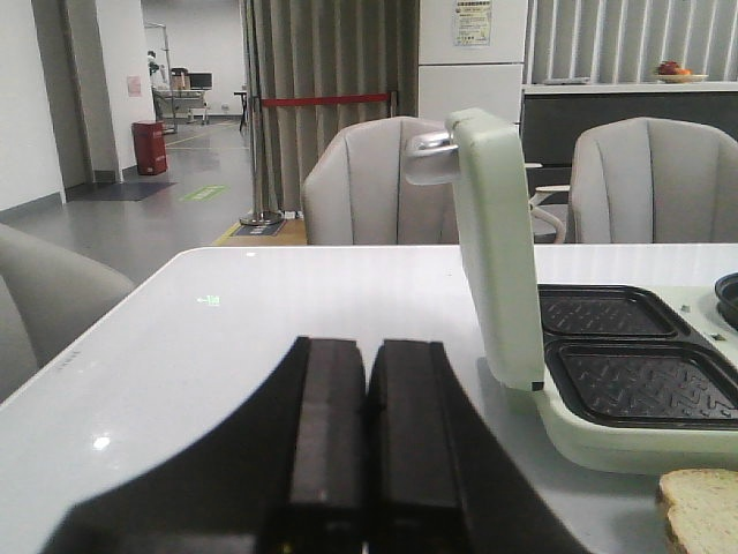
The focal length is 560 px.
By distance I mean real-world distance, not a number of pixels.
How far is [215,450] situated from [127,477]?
0.38m

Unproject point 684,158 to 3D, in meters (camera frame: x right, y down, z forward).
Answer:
(0.736, -0.217, 1.335)

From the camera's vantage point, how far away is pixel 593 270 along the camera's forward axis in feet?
2.61

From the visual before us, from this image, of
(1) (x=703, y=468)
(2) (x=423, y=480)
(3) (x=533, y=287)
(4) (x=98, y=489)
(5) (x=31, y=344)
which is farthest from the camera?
(5) (x=31, y=344)

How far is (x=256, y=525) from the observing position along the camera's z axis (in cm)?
6.3

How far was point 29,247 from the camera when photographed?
70.7 centimetres

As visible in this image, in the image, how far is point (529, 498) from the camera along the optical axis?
0.07m

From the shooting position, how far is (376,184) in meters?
1.47

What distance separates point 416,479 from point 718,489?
337 mm

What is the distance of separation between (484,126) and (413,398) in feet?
0.93

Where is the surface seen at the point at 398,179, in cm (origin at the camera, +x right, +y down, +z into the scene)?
(7.4, -18.9, 148.6)

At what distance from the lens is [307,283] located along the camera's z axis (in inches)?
30.16

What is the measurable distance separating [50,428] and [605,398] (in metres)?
0.43

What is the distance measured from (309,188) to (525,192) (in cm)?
110.2

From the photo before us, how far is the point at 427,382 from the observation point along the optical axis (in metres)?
0.10

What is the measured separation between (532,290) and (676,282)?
51.9 cm

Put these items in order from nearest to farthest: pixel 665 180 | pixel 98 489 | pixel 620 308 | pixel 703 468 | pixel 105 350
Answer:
pixel 703 468
pixel 98 489
pixel 620 308
pixel 105 350
pixel 665 180

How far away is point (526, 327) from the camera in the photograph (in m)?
0.33

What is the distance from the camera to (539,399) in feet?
1.29

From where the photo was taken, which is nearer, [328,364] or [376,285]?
[328,364]

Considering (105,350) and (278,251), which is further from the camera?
(278,251)

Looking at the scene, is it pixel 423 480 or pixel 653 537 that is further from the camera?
pixel 653 537

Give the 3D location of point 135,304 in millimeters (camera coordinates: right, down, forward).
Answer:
(-291, 65, 705)
